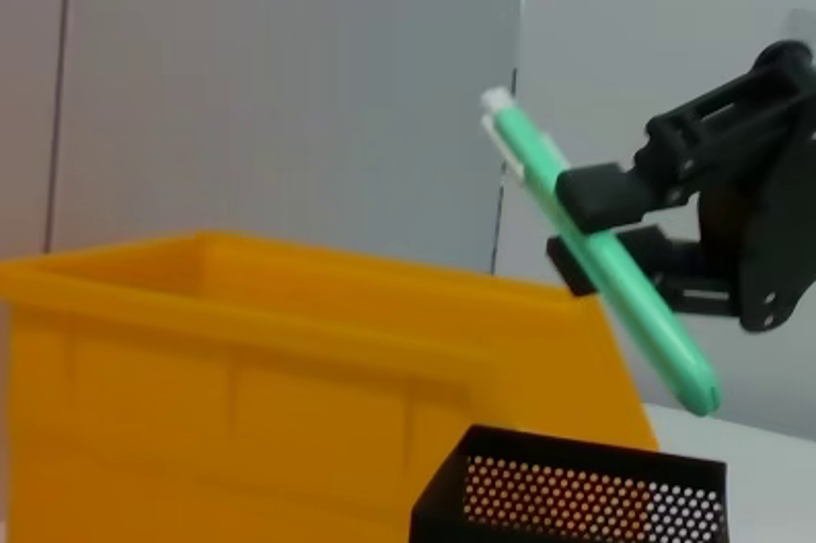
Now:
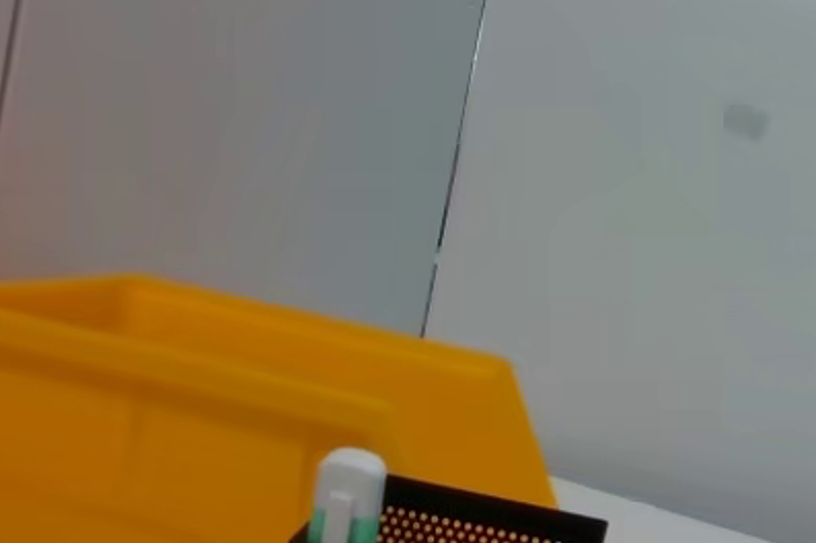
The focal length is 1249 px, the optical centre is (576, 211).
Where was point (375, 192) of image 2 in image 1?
[436, 127]
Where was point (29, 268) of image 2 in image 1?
[104, 232]
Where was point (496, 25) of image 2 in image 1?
out of view
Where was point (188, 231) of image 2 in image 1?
[256, 182]
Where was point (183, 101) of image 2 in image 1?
[240, 50]
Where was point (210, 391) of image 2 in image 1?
[304, 350]
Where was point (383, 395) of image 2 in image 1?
[471, 338]
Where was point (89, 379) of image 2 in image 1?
[180, 345]
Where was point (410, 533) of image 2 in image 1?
[526, 487]
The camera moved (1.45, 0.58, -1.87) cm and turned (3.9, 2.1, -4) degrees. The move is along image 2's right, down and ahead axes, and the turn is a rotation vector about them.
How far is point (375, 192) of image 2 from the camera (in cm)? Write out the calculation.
Match in image 1: (436, 127)
Lens distortion: small
With the camera's turn undone = (436, 127) rotated by (-3.9, -2.1, 4) degrees = (393, 201)
Parallax in x = 393 - 375 = 18 px
Pixels from centre = 393 - 576 = -183 px
Depth = (focal length * move right - pixels from centre * move ahead) / parallax = (1249 * 1.45 - (-183) * (-1.87)) / 18 = (1811.05 - 342.21) / 18 = 1468.84 / 18 = 81.6 cm
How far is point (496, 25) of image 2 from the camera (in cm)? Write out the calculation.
Match in image 1: out of view, so can't triangulate
Estimated depth ≈ 90.0 cm
